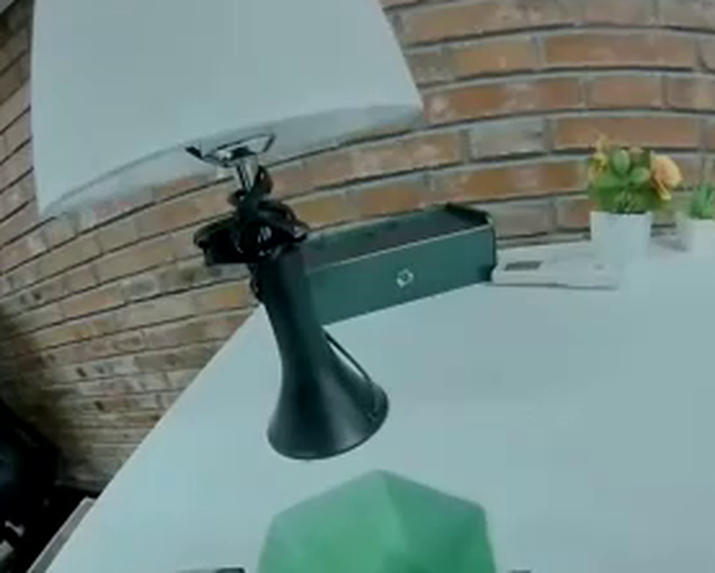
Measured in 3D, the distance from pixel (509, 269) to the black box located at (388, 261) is 14.6 cm.
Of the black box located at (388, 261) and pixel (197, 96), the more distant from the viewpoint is the black box located at (388, 261).
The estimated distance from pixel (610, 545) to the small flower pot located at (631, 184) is 39.8 cm.
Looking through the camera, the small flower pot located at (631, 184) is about 39.6 cm away.
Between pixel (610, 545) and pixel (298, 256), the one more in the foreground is pixel (610, 545).
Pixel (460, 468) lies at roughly 21.8 cm from the camera.
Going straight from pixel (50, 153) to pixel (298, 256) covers 14.5 cm.
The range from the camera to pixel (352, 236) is 53.9 cm.
